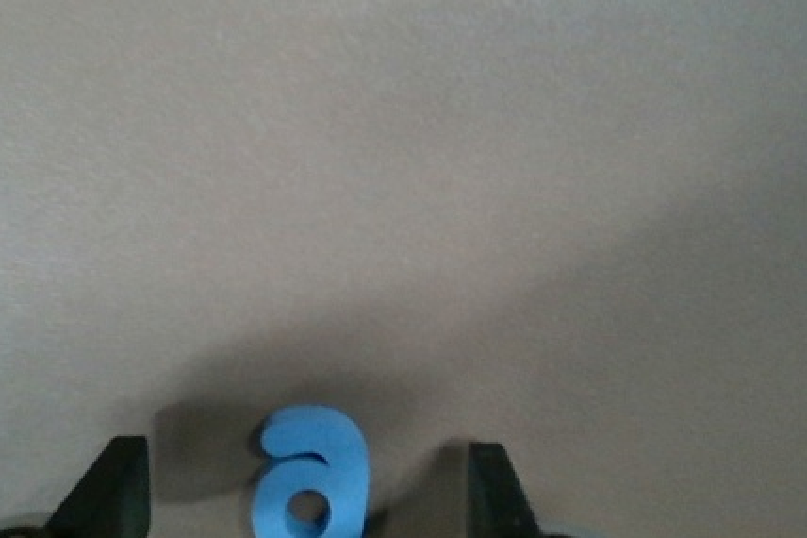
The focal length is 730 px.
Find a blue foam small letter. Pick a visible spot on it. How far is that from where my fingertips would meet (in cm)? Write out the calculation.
Where the fingertips would meet: at (306, 492), depth ~ 16.4 cm
Blue foam small letter: at (315, 444), depth ~ 15.0 cm
Ahead = object depth - fingertip depth = 15.0 - 16.4 = -1.4 cm
Right of the fingertips ~ 0.3 cm
Down from the fingertips ~ -1.5 cm
Distance = sqrt(ahead**2 + right**2 + down**2) = sqrt((-1.4)**2 + 0.3**2 + (-1.5)**2) = 2.1 cm
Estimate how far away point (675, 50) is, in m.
0.15
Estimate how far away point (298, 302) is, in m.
0.15
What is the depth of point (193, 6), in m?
0.15
